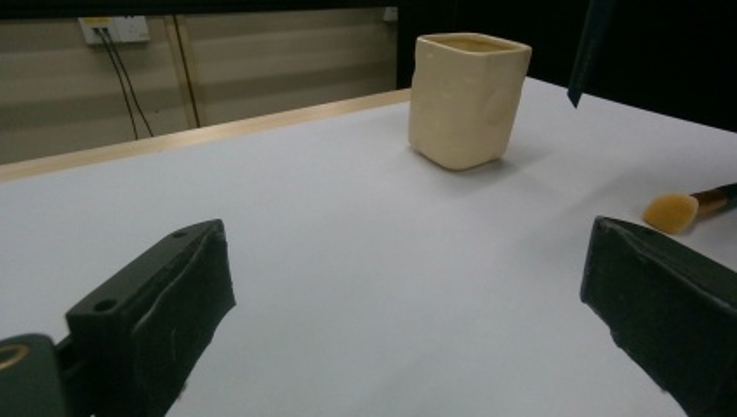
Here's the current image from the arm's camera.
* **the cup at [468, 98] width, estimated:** 100 mm
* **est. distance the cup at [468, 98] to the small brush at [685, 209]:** 185 mm
